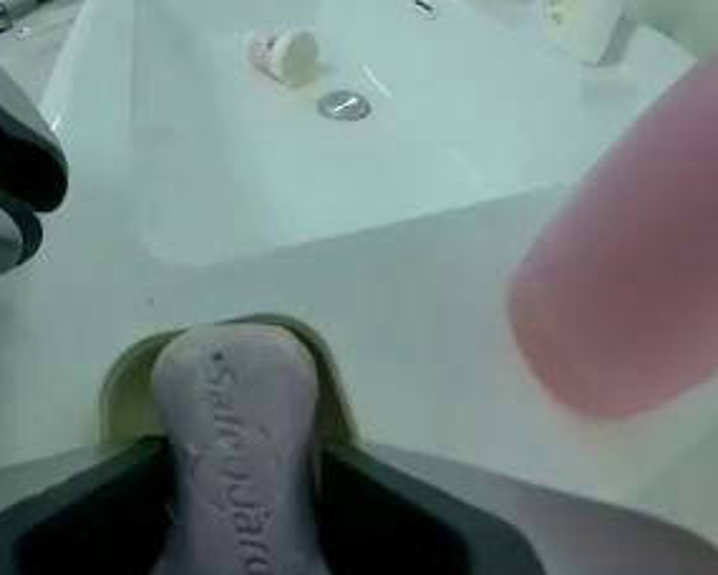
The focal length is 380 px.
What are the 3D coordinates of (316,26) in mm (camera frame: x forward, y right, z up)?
(603, -52, 471)

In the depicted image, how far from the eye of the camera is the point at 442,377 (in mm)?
150

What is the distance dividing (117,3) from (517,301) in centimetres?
53.6

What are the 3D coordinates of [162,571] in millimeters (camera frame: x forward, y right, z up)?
(83, -48, -81)

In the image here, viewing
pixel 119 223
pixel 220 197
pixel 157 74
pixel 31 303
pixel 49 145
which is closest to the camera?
pixel 49 145

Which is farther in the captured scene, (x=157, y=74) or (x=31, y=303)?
(x=157, y=74)

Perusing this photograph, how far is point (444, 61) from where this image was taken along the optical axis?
40.8cm

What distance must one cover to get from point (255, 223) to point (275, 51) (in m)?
0.270

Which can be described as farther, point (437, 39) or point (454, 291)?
point (437, 39)

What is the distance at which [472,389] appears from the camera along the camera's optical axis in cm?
14.9

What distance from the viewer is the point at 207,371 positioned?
0.328ft

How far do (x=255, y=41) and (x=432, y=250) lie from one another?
0.475m

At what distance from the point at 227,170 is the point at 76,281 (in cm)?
29.1

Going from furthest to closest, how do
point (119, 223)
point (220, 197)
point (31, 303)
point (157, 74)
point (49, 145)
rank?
point (157, 74) > point (220, 197) > point (119, 223) > point (31, 303) > point (49, 145)

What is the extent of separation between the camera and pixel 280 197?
383mm

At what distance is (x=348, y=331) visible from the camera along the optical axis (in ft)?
0.504

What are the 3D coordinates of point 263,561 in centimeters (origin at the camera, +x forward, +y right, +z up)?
(8.6, -2.0, -7.1)

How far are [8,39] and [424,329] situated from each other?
4.105 m

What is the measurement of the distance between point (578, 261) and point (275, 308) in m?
0.110

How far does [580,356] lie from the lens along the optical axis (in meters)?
0.131

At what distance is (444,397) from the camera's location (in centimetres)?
14.6

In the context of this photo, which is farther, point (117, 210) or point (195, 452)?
point (117, 210)

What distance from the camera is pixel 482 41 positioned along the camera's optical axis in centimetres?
35.7
